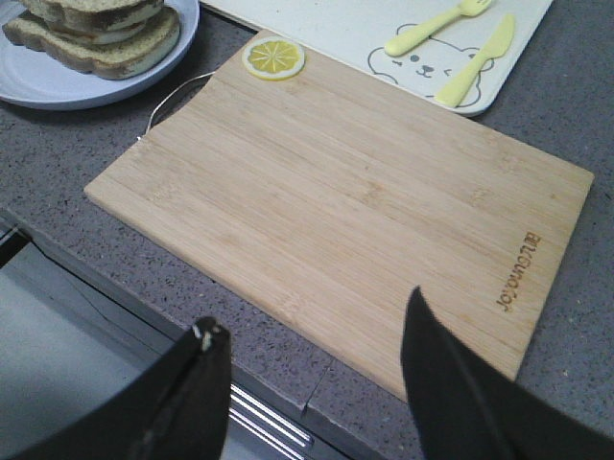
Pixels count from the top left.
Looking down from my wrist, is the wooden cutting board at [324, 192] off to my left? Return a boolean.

False

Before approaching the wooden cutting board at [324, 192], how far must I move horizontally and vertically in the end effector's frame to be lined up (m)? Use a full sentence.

Aligning the claw with the wooden cutting board at [324, 192] in the gripper frame takes 0.011 m to the right and 0.039 m down.

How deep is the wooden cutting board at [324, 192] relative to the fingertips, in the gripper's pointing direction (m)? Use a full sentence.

The fingertips would draw even with the wooden cutting board at [324, 192] after a forward move of 0.256 m.

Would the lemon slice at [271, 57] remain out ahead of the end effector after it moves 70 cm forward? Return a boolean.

False

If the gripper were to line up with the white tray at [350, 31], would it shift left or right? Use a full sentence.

To center on the white tray at [350, 31], the arm must translate right.

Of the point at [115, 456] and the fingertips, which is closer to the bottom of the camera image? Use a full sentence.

The point at [115, 456] is closer to the bottom edge than the fingertips.

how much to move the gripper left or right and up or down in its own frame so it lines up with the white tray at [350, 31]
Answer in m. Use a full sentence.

The in-plane displacement from the gripper axis to the white tray at [350, 31] amounts to 0.042 m to the right and 0.081 m up.

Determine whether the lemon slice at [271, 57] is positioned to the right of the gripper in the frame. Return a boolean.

False

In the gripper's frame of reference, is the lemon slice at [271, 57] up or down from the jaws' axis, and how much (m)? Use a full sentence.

The up/down move of the end effector in its own frame that lines it up with the lemon slice at [271, 57] is 0.056 m up.

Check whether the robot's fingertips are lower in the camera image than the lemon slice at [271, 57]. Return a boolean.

True.

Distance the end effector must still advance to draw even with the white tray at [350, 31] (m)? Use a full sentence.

The remaining forward travel before the fingers are even with the white tray at [350, 31] is 0.437 m.

